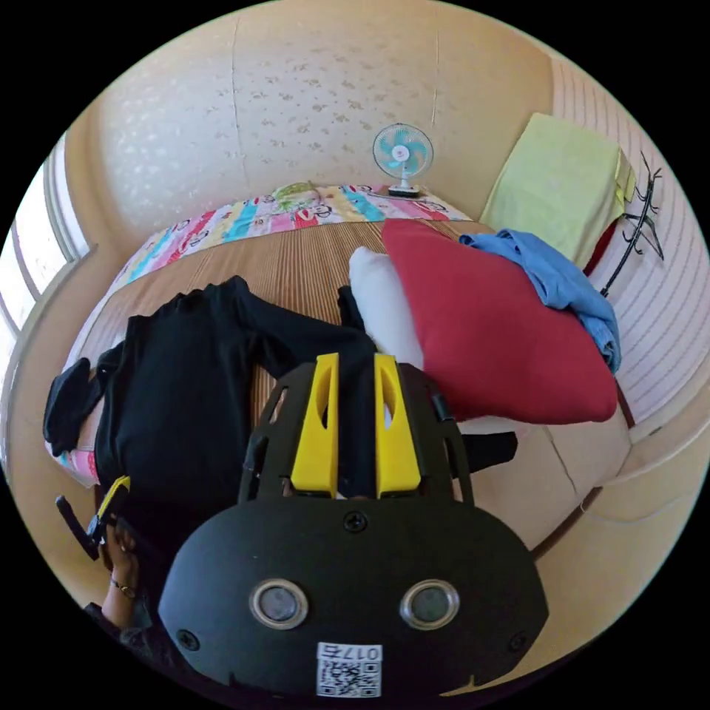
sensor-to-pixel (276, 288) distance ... 54.8cm
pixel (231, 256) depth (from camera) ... 67.6cm
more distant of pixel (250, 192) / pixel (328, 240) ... Pixel (250, 192)
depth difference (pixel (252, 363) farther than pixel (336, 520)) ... 32.7cm
